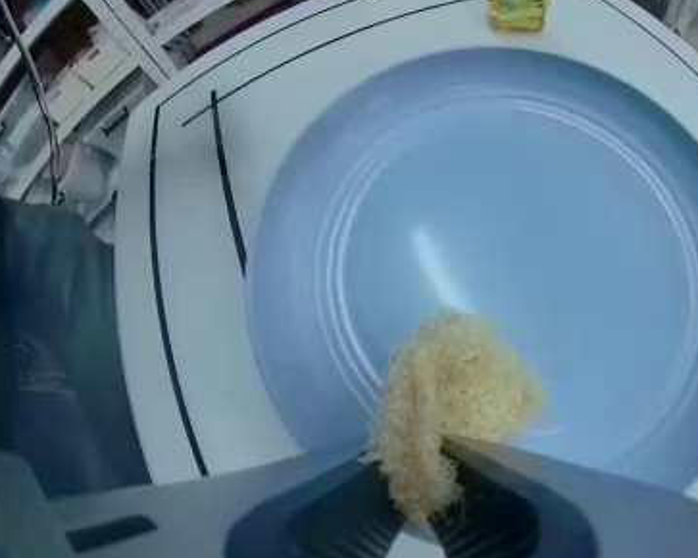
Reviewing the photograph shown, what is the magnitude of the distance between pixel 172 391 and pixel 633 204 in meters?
0.303

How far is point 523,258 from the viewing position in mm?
127

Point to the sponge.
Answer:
(448, 395)

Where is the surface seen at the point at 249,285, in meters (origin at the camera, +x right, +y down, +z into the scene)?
(-0.046, 0.003, 0.134)

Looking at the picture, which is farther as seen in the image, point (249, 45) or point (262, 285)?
point (249, 45)

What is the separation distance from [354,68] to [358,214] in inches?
5.79

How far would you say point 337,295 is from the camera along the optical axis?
0.148 metres

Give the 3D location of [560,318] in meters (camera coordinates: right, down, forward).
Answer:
(0.100, 0.019, 0.114)

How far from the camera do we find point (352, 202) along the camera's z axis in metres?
0.160

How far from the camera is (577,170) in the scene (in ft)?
0.413

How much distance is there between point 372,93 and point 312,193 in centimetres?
6.9

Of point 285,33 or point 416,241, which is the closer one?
point 416,241

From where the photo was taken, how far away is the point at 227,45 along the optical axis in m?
0.296

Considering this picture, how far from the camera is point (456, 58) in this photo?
0.471 feet

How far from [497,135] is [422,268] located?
0.094 meters

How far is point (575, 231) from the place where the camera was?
0.121 meters

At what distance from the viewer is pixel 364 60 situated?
213mm

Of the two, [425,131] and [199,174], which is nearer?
[425,131]

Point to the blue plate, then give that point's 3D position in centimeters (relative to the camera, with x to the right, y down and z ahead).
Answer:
[535, 210], at (9.7, -3.8, 13.1)
